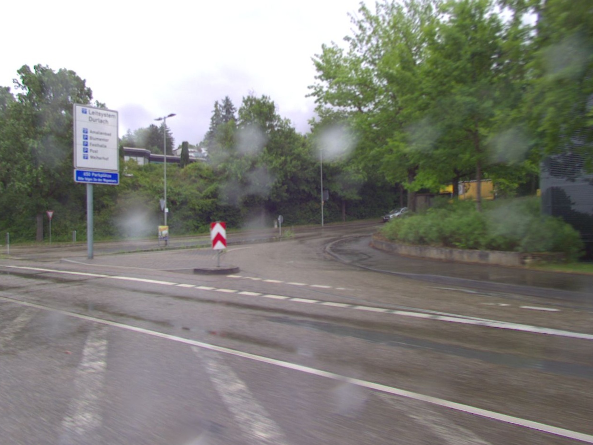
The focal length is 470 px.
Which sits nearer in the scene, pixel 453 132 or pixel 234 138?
pixel 453 132

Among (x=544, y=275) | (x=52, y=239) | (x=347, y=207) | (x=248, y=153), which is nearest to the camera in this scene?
(x=544, y=275)

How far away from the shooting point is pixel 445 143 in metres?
18.2

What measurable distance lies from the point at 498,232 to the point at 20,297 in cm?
1336

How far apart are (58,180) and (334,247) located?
26.4 meters

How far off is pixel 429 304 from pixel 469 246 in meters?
8.84

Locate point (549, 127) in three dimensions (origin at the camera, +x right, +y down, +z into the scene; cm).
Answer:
(707, -260, 1401)

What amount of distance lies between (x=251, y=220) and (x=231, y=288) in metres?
39.5

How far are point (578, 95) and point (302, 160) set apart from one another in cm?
3703

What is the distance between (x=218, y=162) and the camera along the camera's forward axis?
156 feet

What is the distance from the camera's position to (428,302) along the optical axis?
8.65 m

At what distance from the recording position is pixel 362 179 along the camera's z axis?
2026 inches

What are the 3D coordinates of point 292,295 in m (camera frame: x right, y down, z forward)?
(-0.09, 1.42, 9.52)

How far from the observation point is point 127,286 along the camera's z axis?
1137cm

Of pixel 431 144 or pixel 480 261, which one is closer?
pixel 480 261

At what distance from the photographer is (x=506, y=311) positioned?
7.89 m

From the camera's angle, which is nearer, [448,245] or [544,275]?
[544,275]

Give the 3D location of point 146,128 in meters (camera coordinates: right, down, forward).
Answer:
(-6.20, -3.79, 19.13)

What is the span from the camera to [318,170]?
52.7 m

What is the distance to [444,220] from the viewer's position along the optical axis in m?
19.7

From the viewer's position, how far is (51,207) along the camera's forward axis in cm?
4545

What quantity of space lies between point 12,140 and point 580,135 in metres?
40.8

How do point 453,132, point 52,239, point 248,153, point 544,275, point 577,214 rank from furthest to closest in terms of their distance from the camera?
point 248,153
point 52,239
point 577,214
point 453,132
point 544,275
